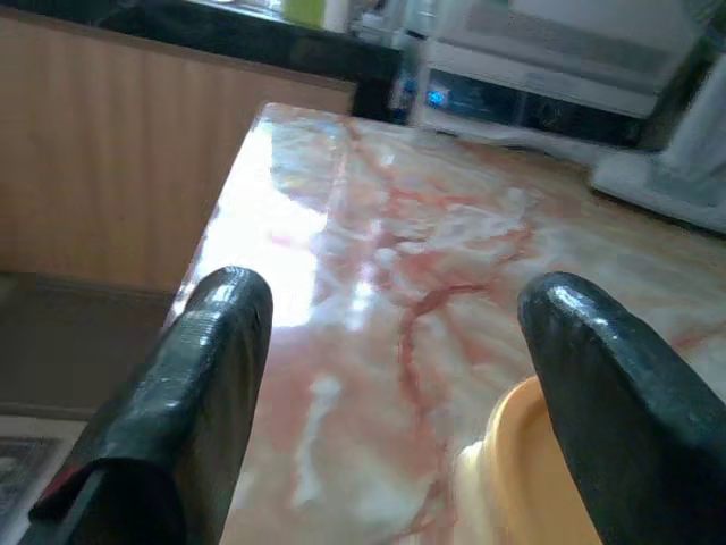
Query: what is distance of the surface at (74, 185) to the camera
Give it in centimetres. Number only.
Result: 105.4
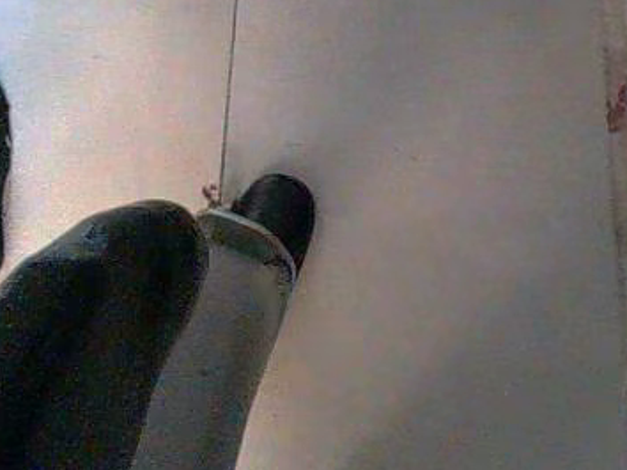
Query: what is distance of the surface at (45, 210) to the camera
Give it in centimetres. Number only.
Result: 65.2
